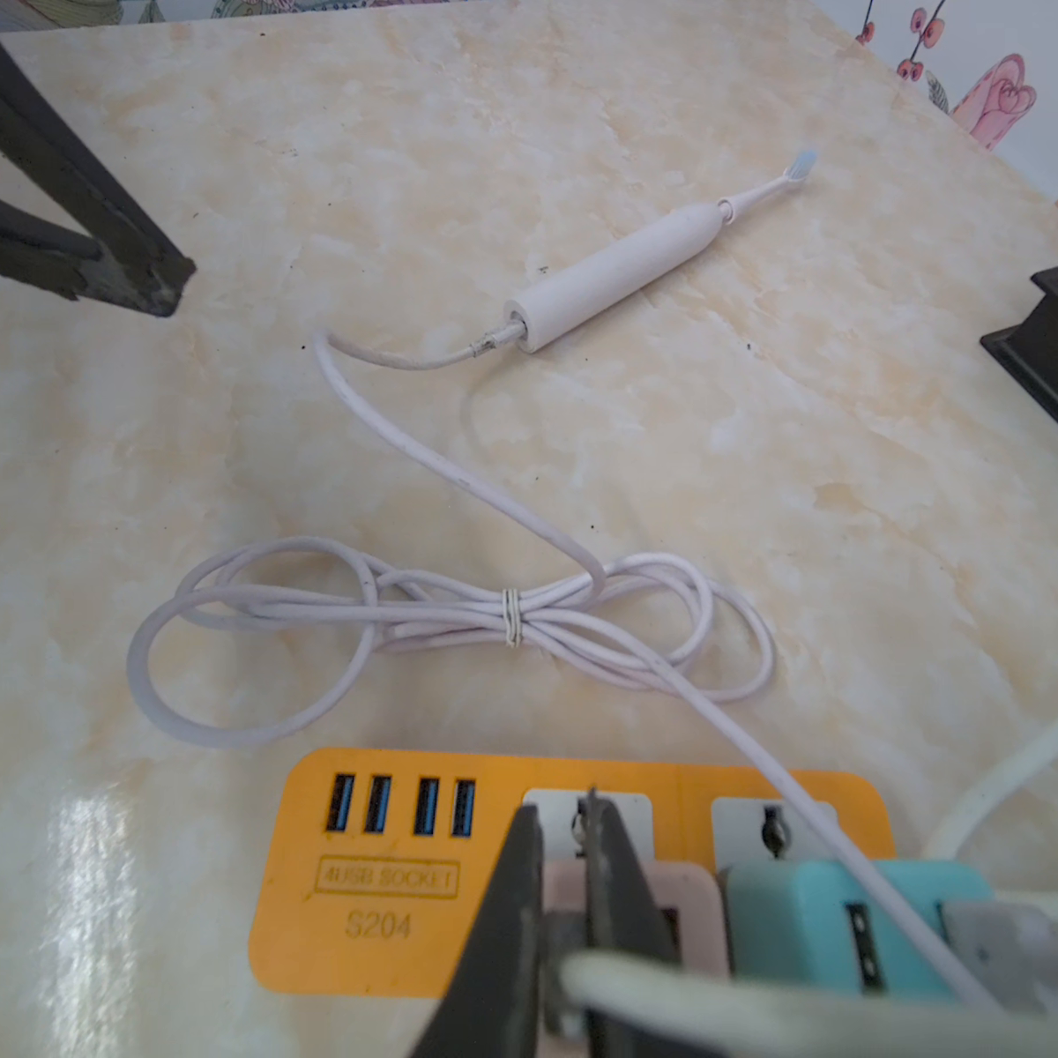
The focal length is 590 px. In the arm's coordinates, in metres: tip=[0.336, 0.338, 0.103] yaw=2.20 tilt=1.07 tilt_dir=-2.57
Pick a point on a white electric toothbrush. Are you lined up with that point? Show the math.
White electric toothbrush: pixel (613, 264)
Going straight down, the gripper lands at: (535, 887)
Offset right in the image ≈ 0.028 m
Offset up in the image ≈ 0.237 m
Image right, in the arm's axes = (cos(yaw), sin(yaw)) = (cos(2.20), sin(2.20)) = (-0.589, 0.808)
Image up, in the arm's axes = (-sin(yaw), cos(yaw)) = (-0.808, -0.589)
Move = offset right × image right + offset up × image up = 0.028 × (-0.589, 0.808) + 0.237 × (-0.808, -0.589) = (-0.208, -0.117) m
Target = tip + move = (0.336, 0.338) + (-0.208, -0.117) = (0.128, 0.221) m
Length of the move = √((-0.208)² + (-0.117)²) = 0.239 m
Lined up (within 0.02 m)? 0.239 ≥ 0.02, so no
